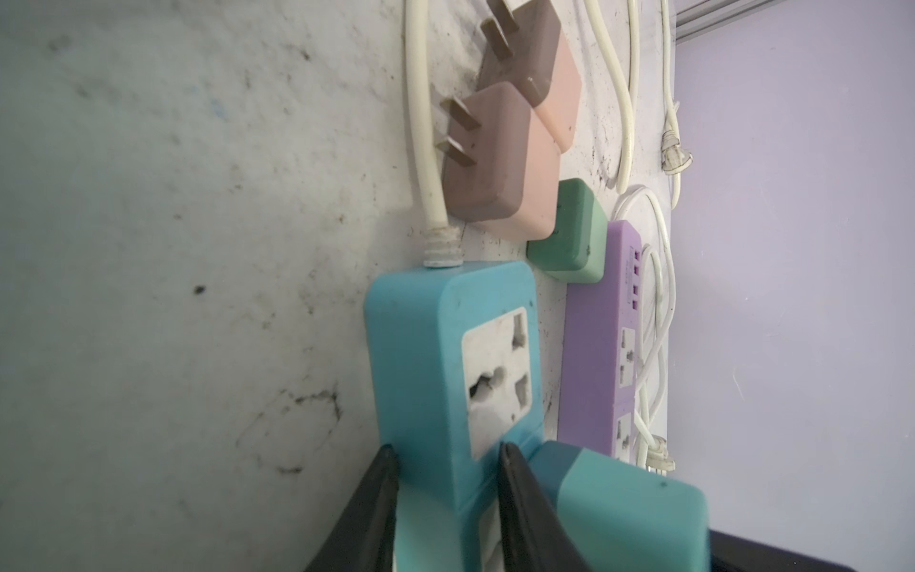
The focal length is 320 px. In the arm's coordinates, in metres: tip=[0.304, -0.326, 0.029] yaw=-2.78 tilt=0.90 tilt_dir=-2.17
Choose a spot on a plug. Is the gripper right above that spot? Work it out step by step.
Plug: pixel (618, 510)
Going straight down, the gripper lands at: (447, 467)
Offset right in the picture ≈ 0.021 m
Offset up in the picture ≈ -0.005 m
Picture right, in the arm's axes = (cos(yaw), sin(yaw)) = (cos(-2.78), sin(-2.78)) = (-0.935, -0.354)
Picture up, in the arm's axes = (-sin(yaw), cos(yaw)) = (0.354, -0.935)
Move = offset right × picture right + offset up × picture up = 0.021 × (-0.935, -0.354) + (-0.005) × (0.354, -0.935) = (-0.021, -0.003) m
Target = tip + move = (0.304, -0.326) + (-0.021, -0.003) = (0.283, -0.329) m
Distance to move = √((-0.021)² + (-0.003)²) = 0.021 m
Lined up (within 0.02 m)? 0.021 ≥ 0.02, so no
